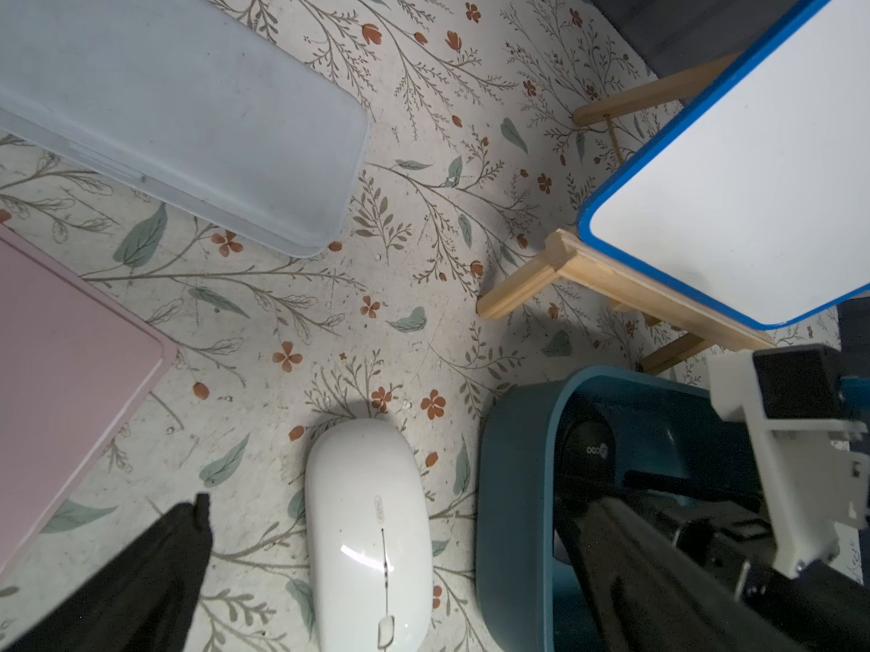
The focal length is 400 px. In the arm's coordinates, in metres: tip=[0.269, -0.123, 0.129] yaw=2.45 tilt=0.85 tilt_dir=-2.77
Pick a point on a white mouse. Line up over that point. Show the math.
White mouse: at (366, 512)
Spot straight below the gripper: (274, 462)
Offset right in the image: about 0.035 m
Offset up in the image: about -0.019 m
Image right, in the arm's axes = (cos(yaw), sin(yaw)) = (cos(2.45), sin(2.45)) = (-0.770, 0.638)
Image up, in the arm's axes = (-sin(yaw), cos(yaw)) = (-0.638, -0.770)
Move = offset right * image right + offset up * image up = 0.035 * (-0.770, 0.638) + (-0.019) * (-0.638, -0.770) = (-0.015, 0.037) m
New position = tip + move = (0.269, -0.123) + (-0.015, 0.037) = (0.254, -0.086) m
Distance to move = sqrt((-0.015)^2 + 0.037^2) = 0.040 m
Already lined up (within 0.02 m)? 0.040 >= 0.02, so no
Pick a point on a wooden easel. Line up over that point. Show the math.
Wooden easel: at (568, 259)
Spot straight below the gripper: (274, 462)
Offset right in the image: about 0.114 m
Offset up in the image: about 0.089 m
Image right, in the arm's axes = (cos(yaw), sin(yaw)) = (cos(2.45), sin(2.45)) = (-0.770, 0.638)
Image up, in the arm's axes = (-sin(yaw), cos(yaw)) = (-0.638, -0.770)
Move = offset right * image right + offset up * image up = 0.114 * (-0.770, 0.638) + 0.089 * (-0.638, -0.770) = (-0.145, 0.004) m
New position = tip + move = (0.269, -0.123) + (-0.145, 0.004) = (0.124, -0.119) m
Distance to move = sqrt((-0.145)^2 + 0.004^2) = 0.145 m
Already lined up (within 0.02 m)? 0.145 >= 0.02, so no
